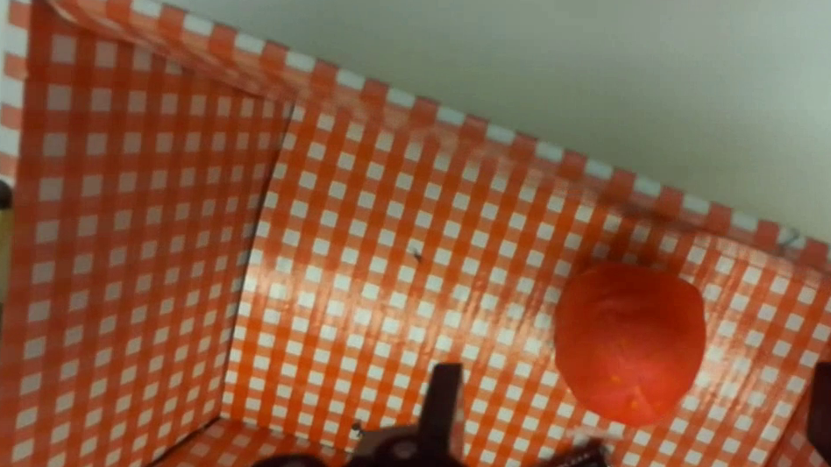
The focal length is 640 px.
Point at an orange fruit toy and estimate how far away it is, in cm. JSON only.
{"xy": [628, 319], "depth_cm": 19.6}
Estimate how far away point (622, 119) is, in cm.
22.1
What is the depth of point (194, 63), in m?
0.16
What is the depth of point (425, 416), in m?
0.13
